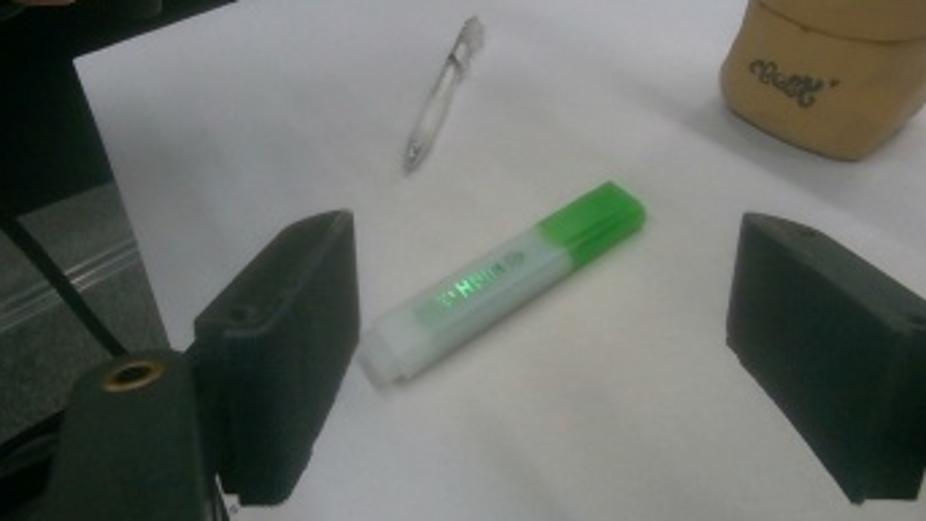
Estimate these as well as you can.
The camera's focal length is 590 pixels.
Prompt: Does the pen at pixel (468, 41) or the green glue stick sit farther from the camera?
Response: the pen

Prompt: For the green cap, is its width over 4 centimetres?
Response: nope

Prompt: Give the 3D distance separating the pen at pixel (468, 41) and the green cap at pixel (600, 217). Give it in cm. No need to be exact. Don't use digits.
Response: eighteen centimetres

